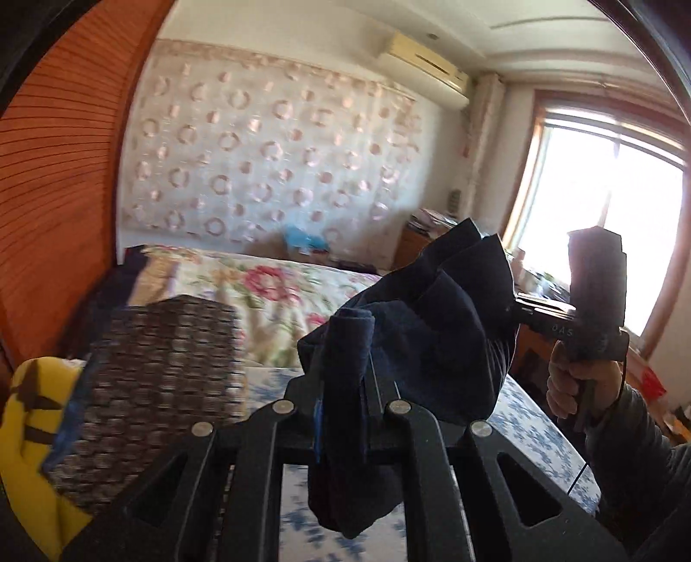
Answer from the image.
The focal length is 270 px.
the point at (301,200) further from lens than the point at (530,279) Yes
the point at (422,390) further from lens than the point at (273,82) No
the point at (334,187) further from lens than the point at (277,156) Yes
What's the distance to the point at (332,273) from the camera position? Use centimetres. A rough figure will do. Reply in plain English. Somewhere near 145 cm.
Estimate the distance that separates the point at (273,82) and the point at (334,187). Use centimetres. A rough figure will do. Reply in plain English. Around 95 cm, point to point.
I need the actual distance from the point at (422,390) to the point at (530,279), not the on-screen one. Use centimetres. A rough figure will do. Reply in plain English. I'd say 174 cm.
